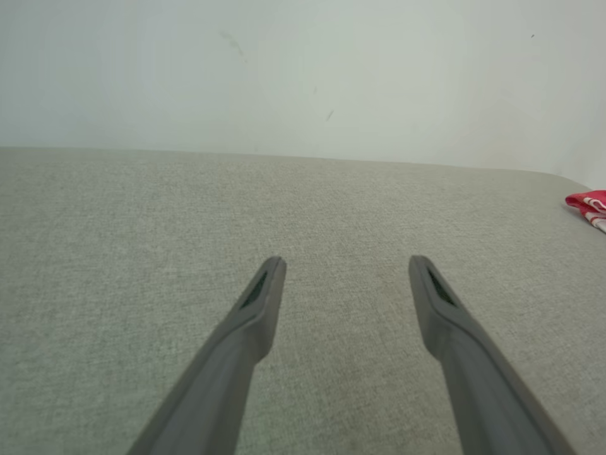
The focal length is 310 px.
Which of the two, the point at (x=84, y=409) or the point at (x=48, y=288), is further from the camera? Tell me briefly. The point at (x=48, y=288), I'd say.
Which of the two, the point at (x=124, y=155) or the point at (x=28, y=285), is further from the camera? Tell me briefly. The point at (x=124, y=155), I'd say.
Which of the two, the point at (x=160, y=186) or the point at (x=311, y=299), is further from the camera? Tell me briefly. The point at (x=160, y=186), I'd say.
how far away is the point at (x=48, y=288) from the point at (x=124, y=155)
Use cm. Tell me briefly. Looks like 16.8 cm.
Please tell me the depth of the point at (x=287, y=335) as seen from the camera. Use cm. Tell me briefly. Estimated at 14.5 cm.
